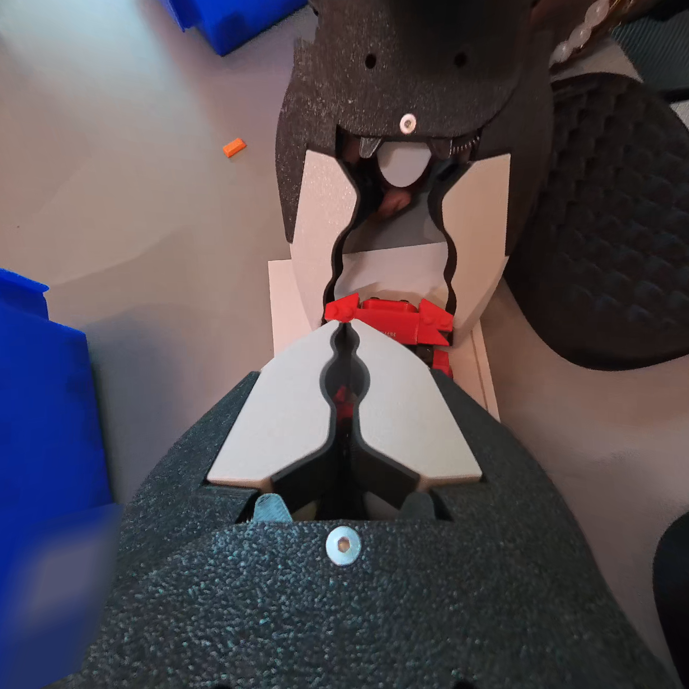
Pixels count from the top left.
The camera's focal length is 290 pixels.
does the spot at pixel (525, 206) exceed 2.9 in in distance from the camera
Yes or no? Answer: Yes
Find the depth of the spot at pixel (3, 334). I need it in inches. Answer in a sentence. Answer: The camera is separated from the spot at pixel (3, 334) by 5.3 in.
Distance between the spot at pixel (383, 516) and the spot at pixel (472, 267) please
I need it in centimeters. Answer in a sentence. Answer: The direct distance between the spot at pixel (383, 516) and the spot at pixel (472, 267) works out to 13.5 cm.
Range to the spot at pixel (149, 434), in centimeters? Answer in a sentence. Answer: From the lens, the spot at pixel (149, 434) is about 17.7 cm away.
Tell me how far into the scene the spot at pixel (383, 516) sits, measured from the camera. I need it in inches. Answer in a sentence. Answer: The camera sees the spot at pixel (383, 516) at a depth of 6.1 in.
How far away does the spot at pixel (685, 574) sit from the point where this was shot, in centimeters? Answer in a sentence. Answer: The z-distance from the camera to the spot at pixel (685, 574) is 13.5 cm.
